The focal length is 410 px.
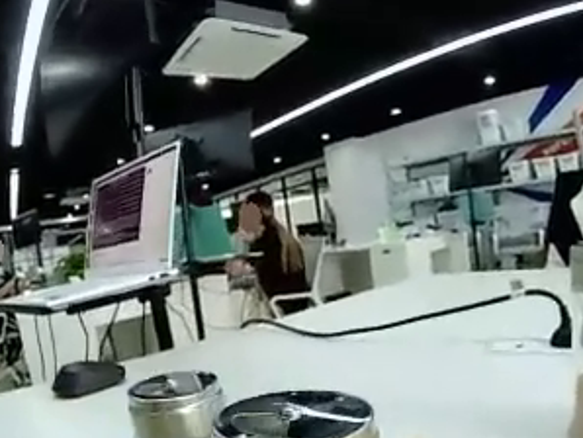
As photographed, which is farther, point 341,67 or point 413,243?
point 341,67

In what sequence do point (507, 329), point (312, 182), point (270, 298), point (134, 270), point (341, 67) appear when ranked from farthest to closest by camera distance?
point (312, 182)
point (341, 67)
point (270, 298)
point (134, 270)
point (507, 329)

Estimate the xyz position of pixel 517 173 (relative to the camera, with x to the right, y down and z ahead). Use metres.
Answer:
(2.770, -0.638, 4.553)

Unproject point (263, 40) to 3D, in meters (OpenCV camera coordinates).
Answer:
(-0.228, -1.432, 3.072)

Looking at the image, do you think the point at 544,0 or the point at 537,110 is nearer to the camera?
the point at 544,0

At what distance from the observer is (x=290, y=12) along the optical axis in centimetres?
334.0

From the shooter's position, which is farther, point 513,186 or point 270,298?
point 513,186

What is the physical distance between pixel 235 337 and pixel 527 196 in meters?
4.82

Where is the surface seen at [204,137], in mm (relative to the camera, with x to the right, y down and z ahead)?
(-430, -409, 2001)

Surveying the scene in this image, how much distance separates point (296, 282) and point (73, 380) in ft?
6.79

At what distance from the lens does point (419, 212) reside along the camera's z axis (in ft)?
17.91

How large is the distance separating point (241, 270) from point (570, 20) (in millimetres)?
4234

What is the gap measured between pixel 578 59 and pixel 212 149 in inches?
184.79

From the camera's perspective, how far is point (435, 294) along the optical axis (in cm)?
79.7

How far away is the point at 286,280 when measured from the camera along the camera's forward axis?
2.42 meters

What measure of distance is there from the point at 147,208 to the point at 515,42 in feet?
15.52

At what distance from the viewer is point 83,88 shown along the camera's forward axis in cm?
76.9

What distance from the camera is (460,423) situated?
24.9 cm

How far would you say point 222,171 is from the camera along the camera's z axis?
77.32 inches

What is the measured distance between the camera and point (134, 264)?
0.75 m

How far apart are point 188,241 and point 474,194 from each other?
2686 mm

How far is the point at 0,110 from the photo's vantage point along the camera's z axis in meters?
3.55

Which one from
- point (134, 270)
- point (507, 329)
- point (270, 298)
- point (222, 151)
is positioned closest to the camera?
point (507, 329)
